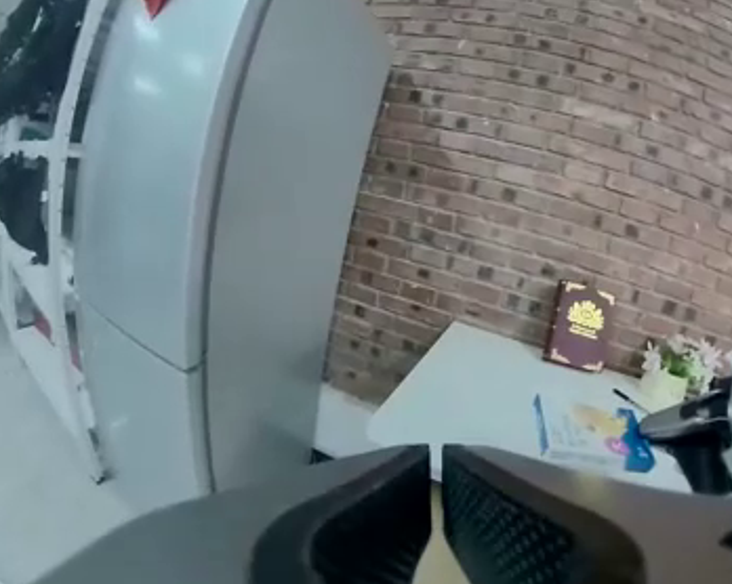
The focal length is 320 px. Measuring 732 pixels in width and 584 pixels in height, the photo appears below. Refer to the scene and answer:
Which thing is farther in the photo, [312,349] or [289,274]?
[312,349]

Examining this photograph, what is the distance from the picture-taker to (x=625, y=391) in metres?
0.60

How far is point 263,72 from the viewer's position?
0.48 m

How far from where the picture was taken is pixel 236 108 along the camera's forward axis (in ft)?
1.52

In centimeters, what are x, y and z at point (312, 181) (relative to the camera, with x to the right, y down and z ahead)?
(-12.7, -25.1, 71.1)

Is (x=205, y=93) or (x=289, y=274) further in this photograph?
(x=289, y=274)

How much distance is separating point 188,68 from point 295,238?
40.0cm

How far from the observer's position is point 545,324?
80.6 centimetres

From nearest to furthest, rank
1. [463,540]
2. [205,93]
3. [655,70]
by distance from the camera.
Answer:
[463,540]
[205,93]
[655,70]

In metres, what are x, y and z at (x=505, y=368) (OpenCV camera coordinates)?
(0.314, 0.179, 0.658)

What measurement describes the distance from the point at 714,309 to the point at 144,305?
1.40 metres

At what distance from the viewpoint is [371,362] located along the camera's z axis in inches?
42.23

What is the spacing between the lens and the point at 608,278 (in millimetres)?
707

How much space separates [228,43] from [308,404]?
97.5 cm

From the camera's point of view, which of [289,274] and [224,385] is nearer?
[224,385]

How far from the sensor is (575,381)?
63.3 centimetres

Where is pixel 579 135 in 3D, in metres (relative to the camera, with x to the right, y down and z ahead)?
(0.567, -0.440, 0.680)

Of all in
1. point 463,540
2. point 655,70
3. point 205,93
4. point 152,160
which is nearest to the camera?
point 463,540

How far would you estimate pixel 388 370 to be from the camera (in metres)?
1.05

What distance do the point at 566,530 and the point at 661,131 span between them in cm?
104.5

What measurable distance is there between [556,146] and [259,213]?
770 millimetres

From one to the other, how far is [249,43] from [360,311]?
80.0cm

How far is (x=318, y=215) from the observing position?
0.78m
